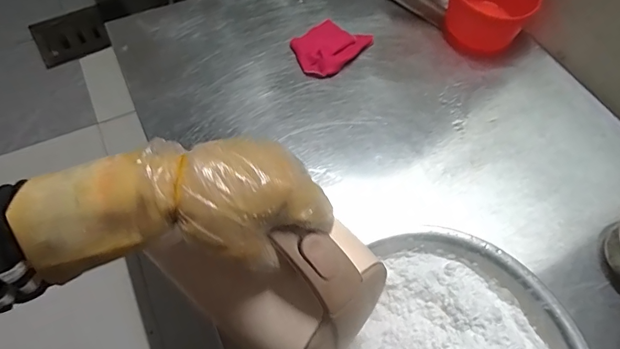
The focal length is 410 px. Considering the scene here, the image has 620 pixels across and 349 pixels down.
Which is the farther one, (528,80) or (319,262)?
(528,80)

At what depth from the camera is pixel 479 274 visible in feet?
1.738

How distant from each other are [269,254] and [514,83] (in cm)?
67.5

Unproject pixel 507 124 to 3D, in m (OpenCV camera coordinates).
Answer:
(0.362, -0.092, 0.731)

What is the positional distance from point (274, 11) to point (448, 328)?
717 mm

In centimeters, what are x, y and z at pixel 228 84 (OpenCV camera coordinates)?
(-15.3, -17.1, 79.6)

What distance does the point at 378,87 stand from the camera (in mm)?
796

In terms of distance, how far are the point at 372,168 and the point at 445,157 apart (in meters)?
0.132

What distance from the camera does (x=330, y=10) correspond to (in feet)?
2.928

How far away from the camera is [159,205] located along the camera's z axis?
28.2 cm

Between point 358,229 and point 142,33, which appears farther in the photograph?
point 142,33

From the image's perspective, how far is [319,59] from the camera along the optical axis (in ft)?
2.646

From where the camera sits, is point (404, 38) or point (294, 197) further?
point (404, 38)

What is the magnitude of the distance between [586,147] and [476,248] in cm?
36.6

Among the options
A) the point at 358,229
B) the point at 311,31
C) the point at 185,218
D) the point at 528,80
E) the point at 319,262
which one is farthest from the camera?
the point at 311,31

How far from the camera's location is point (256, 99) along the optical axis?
77.6 cm

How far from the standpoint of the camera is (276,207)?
0.967 ft

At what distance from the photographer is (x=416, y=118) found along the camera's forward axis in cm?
75.7

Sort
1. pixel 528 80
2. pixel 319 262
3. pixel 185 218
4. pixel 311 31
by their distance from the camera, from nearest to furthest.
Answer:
pixel 185 218, pixel 319 262, pixel 528 80, pixel 311 31

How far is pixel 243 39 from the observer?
2.824 ft

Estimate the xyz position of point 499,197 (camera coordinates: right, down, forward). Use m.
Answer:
(0.316, 0.037, 0.671)

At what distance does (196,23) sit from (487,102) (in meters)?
0.612

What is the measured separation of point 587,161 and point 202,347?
0.798 metres
